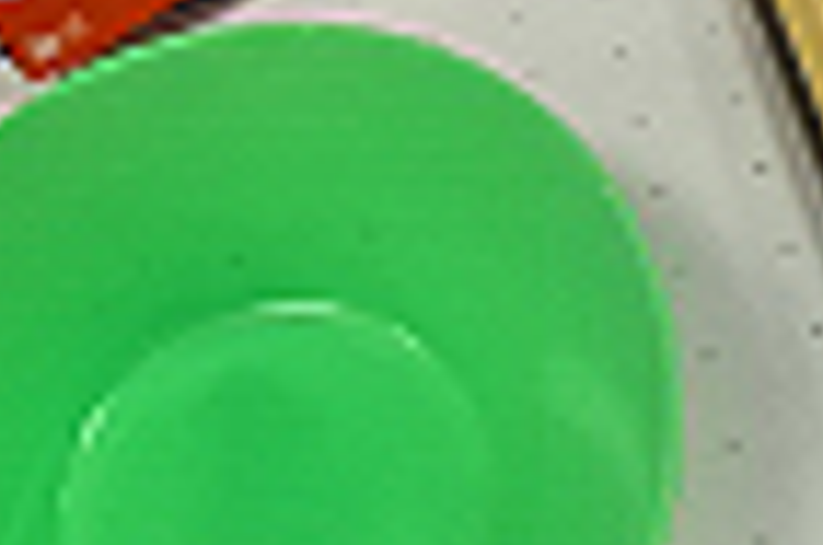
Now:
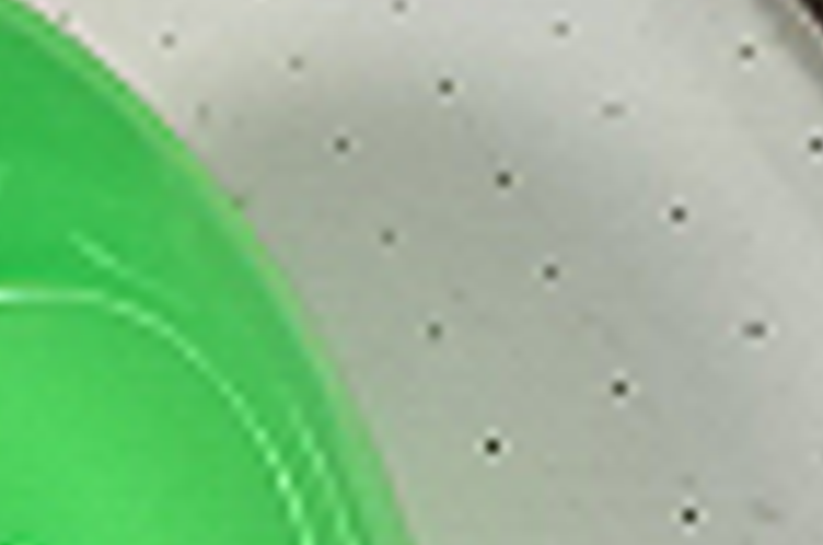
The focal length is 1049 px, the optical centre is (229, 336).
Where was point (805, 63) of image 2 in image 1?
out of view
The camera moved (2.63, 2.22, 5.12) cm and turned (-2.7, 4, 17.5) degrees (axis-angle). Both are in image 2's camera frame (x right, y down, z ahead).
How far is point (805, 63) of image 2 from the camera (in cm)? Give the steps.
Same point in image 1: out of view, so can't triangulate
Depth by eye ≈ 18.4 cm
